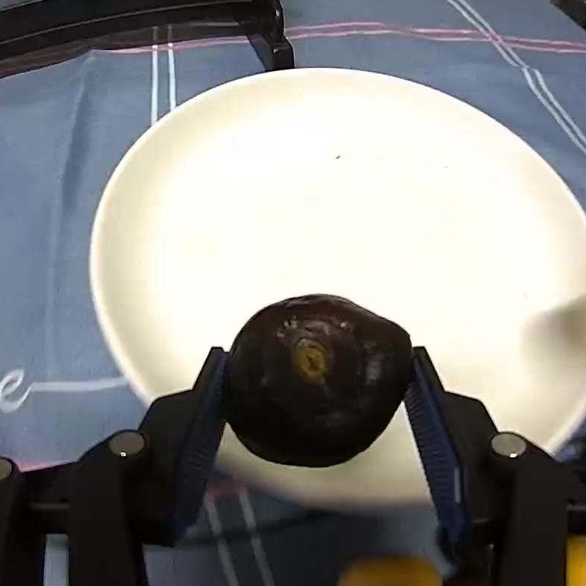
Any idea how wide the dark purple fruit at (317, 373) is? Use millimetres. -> Approx. 44 millimeters.
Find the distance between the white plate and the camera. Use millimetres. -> Approx. 262 millimeters.
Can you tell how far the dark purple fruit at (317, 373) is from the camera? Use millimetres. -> Approx. 104 millimeters.
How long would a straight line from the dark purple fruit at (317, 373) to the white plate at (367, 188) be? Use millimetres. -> Approx. 172 millimeters.
